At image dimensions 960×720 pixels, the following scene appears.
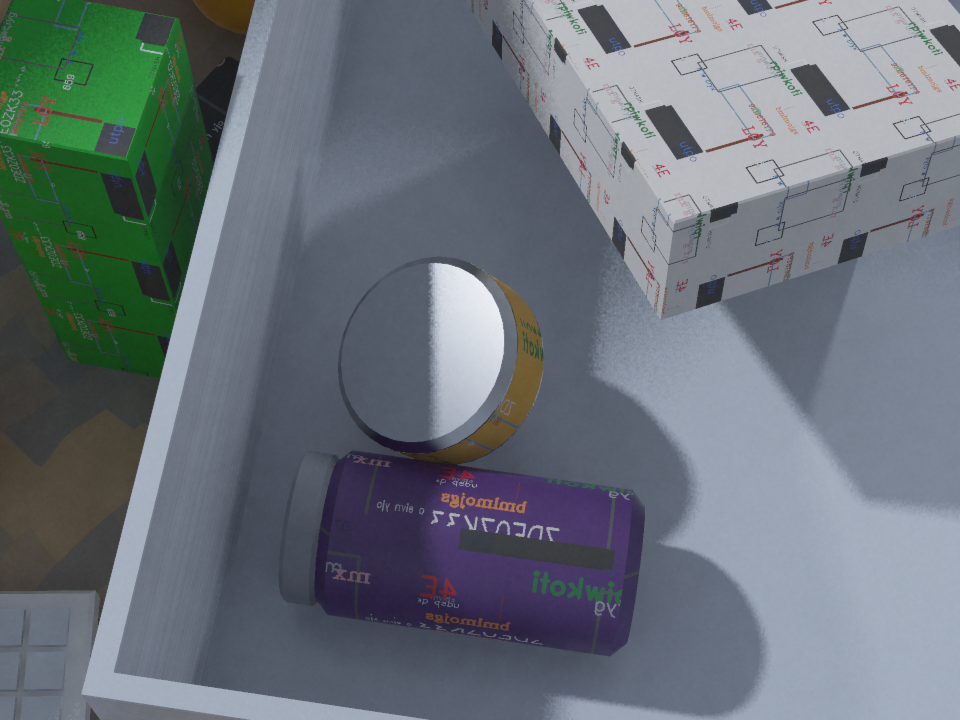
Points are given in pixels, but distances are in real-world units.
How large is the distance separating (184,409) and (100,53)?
5.44 inches

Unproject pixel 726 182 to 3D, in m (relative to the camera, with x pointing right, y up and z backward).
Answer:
(0.095, 0.068, -0.675)

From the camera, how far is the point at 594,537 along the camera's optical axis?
70.5 cm

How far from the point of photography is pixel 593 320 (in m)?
0.82

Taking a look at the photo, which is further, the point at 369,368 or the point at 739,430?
the point at 739,430

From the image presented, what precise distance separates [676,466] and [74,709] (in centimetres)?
28.3

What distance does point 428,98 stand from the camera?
2.881 feet

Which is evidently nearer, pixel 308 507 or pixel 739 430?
pixel 308 507

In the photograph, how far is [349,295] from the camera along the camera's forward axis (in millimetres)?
830

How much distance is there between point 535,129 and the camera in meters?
0.87

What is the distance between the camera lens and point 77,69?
0.65 metres

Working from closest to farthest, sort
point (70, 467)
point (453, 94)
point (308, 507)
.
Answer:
point (308, 507) → point (70, 467) → point (453, 94)

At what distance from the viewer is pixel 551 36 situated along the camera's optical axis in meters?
0.73

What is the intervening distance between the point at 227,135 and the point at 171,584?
171 mm

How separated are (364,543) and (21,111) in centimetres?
21.4

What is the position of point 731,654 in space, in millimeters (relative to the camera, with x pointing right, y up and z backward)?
(108, -127, -756)

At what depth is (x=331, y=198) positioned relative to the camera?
2.797ft
